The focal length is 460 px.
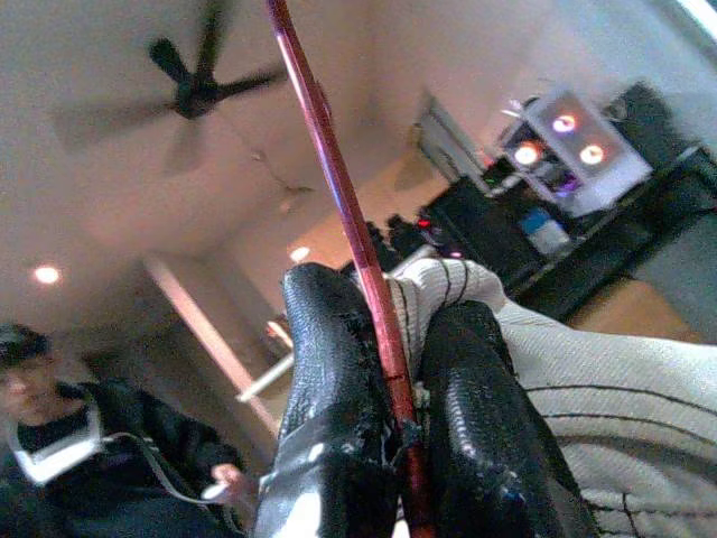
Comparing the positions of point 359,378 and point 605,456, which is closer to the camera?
point 359,378

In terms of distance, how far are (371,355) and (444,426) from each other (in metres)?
0.01

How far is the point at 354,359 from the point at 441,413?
0.01 metres

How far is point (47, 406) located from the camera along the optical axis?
38.76 inches

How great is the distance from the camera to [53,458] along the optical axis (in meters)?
0.95

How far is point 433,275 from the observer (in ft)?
0.30

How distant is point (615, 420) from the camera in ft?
0.32

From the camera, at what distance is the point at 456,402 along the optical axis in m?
0.06

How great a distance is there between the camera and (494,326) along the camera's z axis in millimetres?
94

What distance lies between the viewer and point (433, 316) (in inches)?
3.46

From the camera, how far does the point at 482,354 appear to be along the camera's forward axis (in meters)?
0.07

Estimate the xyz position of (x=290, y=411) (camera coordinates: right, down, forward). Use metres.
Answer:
(-0.010, 0.021, 0.063)

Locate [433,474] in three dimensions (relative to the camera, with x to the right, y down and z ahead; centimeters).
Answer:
(1.0, 2.9, 6.2)

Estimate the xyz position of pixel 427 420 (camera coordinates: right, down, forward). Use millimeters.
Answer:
(10, 24, 68)

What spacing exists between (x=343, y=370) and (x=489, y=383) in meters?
0.02

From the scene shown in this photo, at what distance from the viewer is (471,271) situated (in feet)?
0.34

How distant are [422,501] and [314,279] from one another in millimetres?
40

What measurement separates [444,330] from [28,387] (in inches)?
46.06

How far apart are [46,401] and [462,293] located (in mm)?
1174
